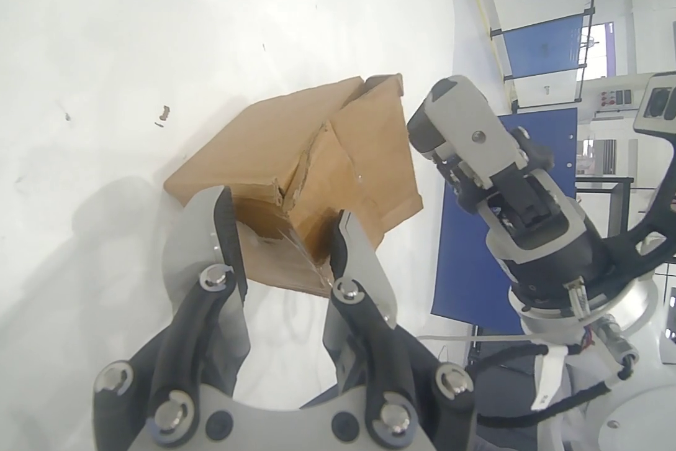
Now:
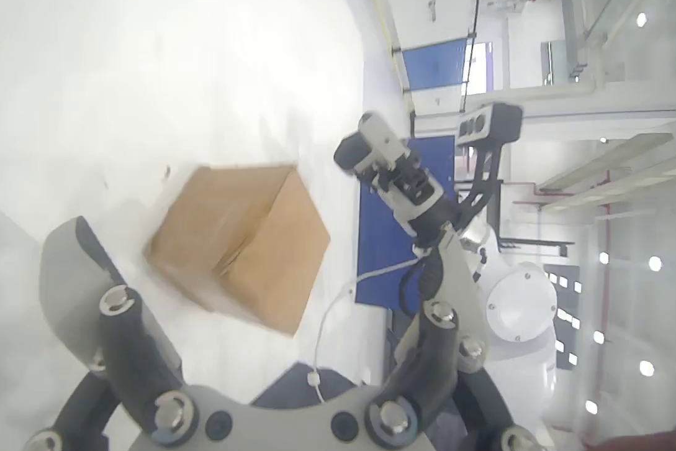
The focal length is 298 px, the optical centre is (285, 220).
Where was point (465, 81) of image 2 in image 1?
[581, 66]
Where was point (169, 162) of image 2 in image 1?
[169, 102]
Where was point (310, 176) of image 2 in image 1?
hidden
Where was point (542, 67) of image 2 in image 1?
[675, 50]
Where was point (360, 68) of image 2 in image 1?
[450, 31]
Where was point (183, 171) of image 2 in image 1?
[189, 116]
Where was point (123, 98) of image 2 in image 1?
[101, 11]
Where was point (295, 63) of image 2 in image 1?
[361, 8]
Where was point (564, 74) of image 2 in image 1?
out of view
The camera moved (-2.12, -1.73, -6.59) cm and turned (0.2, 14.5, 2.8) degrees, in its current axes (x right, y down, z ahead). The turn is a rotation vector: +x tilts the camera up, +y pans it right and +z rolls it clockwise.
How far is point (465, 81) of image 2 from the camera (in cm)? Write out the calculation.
In image 1: (581, 66)
Lens distortion: too large to triangulate
Estimated depth: about 459.2 cm
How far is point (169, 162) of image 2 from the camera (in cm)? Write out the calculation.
In image 1: (169, 102)
Lens distortion: small
Corrected for the turn = (169, 102) rotated by (-0.2, -14.5, -2.8) degrees = (64, 94)
Disparity in x = 64 - 169 = -105 px
Pixels from centre = 64 - 285 = -221 px
Depth = (focal length * move right - pixels from centre * move ahead) / disparity = (298 * (-2.12) - (-221) * (-6.59)) / (-105) = (-631.76 - 1456.39) / (-105) = -2088.15 / (-105) = 19.9 cm
